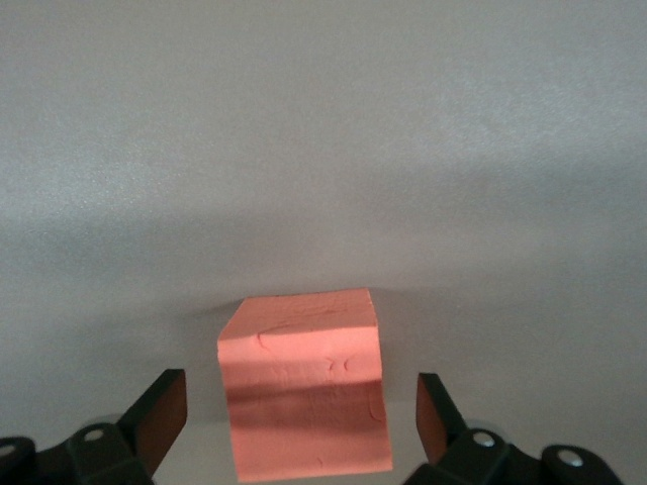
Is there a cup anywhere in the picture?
No, there isn't.
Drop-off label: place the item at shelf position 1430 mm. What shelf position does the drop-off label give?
The label gives a shelf position of 1430 mm.
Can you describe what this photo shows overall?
A salmon-coloured block sits on a plain grey surface near the bottom of the view. Two black gripper fingers with reddish-brown inner faces reach in from the lower corners, one on each side of the block. Soft shadows and faint bright patches spread across the surface.
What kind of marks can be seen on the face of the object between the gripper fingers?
Small wrinkles or raised creases
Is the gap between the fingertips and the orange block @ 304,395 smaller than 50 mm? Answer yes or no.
Yes
